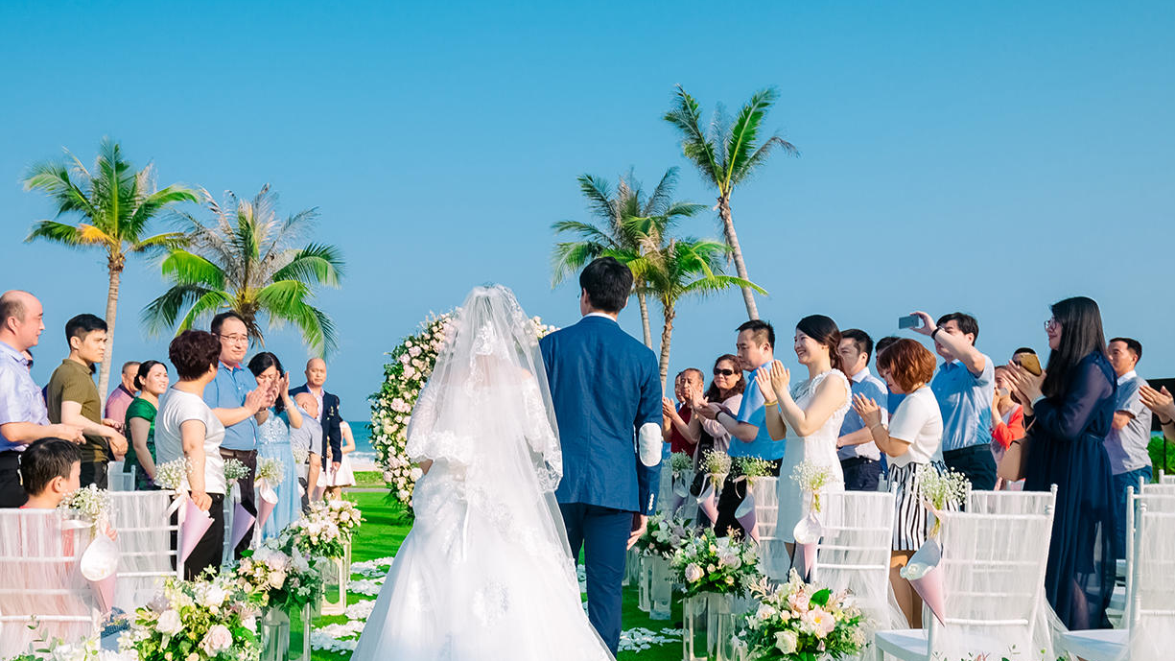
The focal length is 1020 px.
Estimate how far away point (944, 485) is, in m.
5.922
